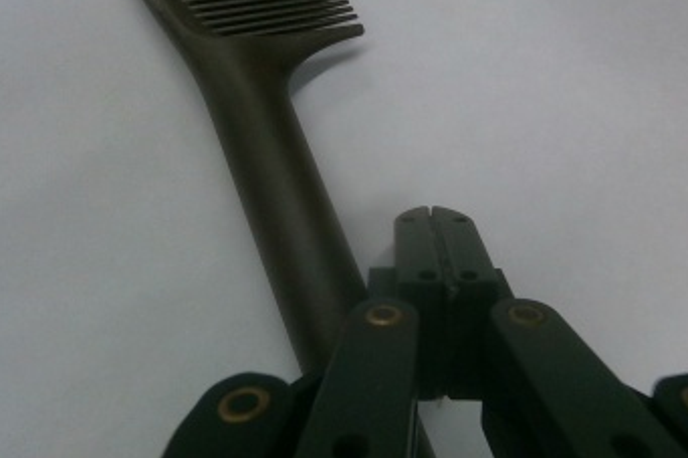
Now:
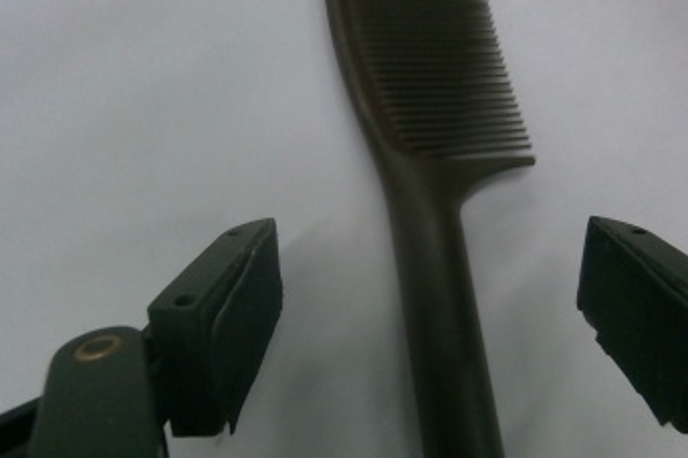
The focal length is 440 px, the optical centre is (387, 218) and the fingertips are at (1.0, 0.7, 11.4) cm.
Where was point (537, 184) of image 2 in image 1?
[377, 68]
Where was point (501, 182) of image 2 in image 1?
[337, 66]
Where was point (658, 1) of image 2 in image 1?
out of view
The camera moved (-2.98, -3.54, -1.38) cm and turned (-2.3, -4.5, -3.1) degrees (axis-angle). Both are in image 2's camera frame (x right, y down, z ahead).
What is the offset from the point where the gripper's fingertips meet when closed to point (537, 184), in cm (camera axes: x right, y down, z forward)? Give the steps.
In image 1: (377, 68)
Lens distortion: small
With the camera's turn undone = (377, 68) rotated by (2.3, 4.5, 3.1) degrees = (420, 48)
Shift in y = 48 − 184 = -136 px
Pixels from centre = 48 − 218 = -170 px
Depth = (focal length × move down − pixels from centre × move ahead) / shift = (440 × (-3.54) − (-170) × (-1.38)) / (-136) = (-1557.6 − 234.6) / (-136) = -1792.2 / (-136) = 13.2 cm
Right of the camera = (x − centre x) × depth / focal length = (537 − 387) × 13.2 / 440 = 4.5 cm
Down from the camera = (y − centre y) × depth / focal length = (184 − 218) × 13.2 / 440 = -1.0 cm
Offset = (right, down, depth) − fingertips = (4.5, -1.0, 13.2) − (1.0, 0.7, 11.4) = (3.5, -1.7, 1.8) cm
Between the fingers? no
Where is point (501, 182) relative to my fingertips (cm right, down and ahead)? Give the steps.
In image 1: (337, 66)
Lens distortion: small
With the camera's turn undone = (337, 66) rotated by (2.3, 4.5, 3.1) degrees = (380, 45)
Shift in y = 45 − 182 = -137 px
Pixels from centre = 45 − 218 = -173 px
Depth = (focal length × move down − pixels from centre × move ahead) / shift = (440 × (-3.54) − (-173) × (-1.38)) / (-137) = (-1557.6 − 238.74) / (-137) = -1796.34 / (-137) = 13.1 cm
Right of the camera = (x − centre x) × depth / focal length = (501 − 387) × 13.1 / 440 = 3.4 cm
Down from the camera = (y − centre y) × depth / focal length = (182 − 218) × 13.1 / 440 = -1.1 cm
Offset = (right, down, depth) − fingertips = (3.4, -1.1, 13.1) − (1.0, 0.7, 11.4) = (2.4, -1.8, 1.7) cm
Between the fingers? no
